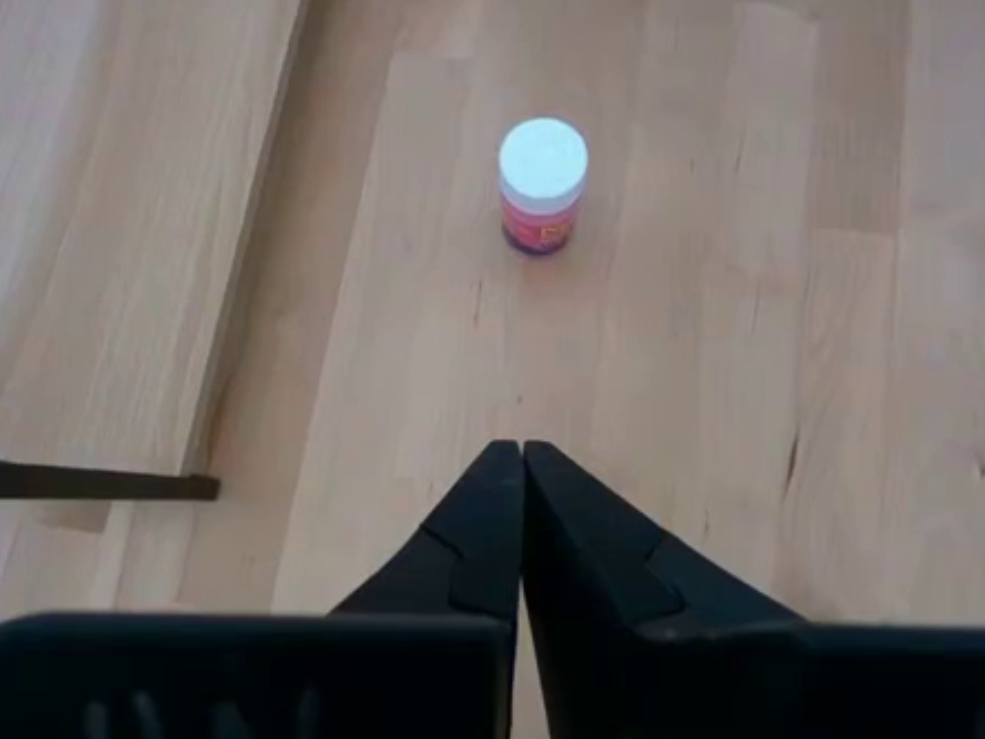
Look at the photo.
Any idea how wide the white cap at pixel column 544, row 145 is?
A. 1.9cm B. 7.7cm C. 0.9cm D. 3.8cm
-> D.
